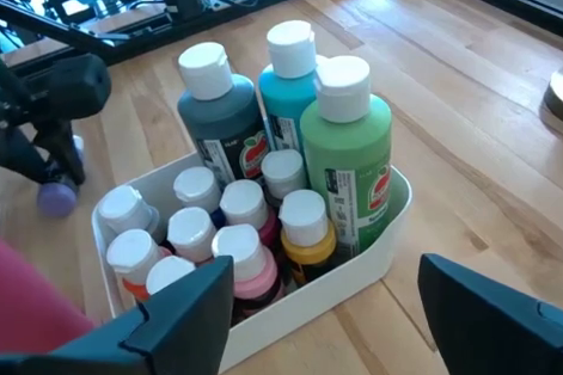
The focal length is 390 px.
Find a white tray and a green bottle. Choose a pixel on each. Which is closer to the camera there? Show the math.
White tray: pixel (316, 299), depth ~ 26.1 cm
Green bottle: pixel (347, 117), depth ~ 19.5 cm
Compare the depths: 19.5 < 26.1
Closer: green bottle
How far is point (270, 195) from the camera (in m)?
0.256
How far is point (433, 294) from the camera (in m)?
0.099
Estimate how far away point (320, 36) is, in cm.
54.3
